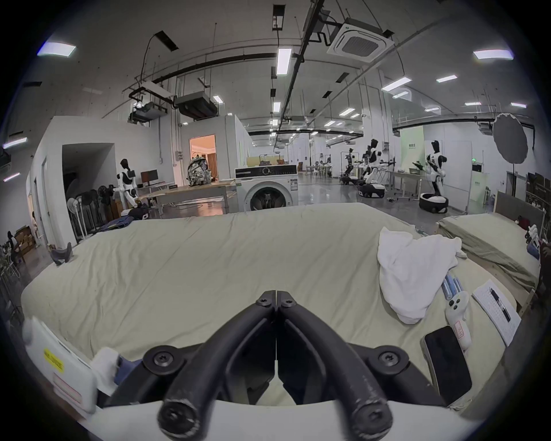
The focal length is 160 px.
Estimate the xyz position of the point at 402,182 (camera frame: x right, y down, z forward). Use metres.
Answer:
(4.046, -1.215, 4.086)

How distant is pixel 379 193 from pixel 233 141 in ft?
17.619

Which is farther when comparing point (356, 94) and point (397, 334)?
point (356, 94)

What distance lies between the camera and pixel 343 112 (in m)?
6.195

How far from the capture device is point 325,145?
6.969 metres

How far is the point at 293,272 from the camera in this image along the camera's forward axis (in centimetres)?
40.9

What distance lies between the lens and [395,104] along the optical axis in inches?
199.01

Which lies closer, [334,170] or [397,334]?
[397,334]

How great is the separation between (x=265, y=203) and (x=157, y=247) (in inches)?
44.49

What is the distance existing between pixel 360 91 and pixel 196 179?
7403mm

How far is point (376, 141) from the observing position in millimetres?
3367

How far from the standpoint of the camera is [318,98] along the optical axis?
6766 mm

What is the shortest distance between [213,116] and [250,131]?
2.338 metres

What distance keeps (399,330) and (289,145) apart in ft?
26.050

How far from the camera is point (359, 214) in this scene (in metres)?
0.807

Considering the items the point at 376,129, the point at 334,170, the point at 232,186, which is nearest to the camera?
the point at 232,186

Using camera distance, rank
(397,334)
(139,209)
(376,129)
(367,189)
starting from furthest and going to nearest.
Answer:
(376,129) → (367,189) → (139,209) → (397,334)

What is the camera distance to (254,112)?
687.3cm

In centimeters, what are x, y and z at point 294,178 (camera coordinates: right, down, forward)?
(17.9, -39.5, 148.0)

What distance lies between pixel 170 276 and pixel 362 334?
502mm

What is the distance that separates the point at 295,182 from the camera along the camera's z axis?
1.492 meters

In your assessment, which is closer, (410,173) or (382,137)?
(410,173)

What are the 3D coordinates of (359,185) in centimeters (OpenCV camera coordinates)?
(221.6, -91.5, 388.4)
